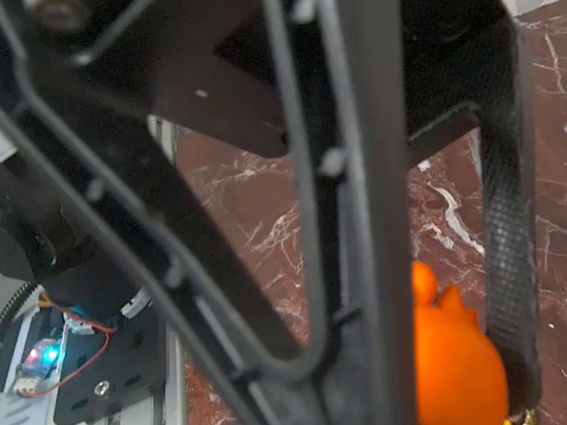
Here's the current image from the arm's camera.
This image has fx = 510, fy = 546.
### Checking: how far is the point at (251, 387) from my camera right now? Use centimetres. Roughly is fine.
Looks like 6 cm.

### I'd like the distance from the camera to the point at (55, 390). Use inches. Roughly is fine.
17 in, roughly.

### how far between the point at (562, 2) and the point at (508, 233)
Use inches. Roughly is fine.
I'd say 28 in.

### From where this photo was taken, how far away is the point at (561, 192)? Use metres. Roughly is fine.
The depth is 0.38 m.

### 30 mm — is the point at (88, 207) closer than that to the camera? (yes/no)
no

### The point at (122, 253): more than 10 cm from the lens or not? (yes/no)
no

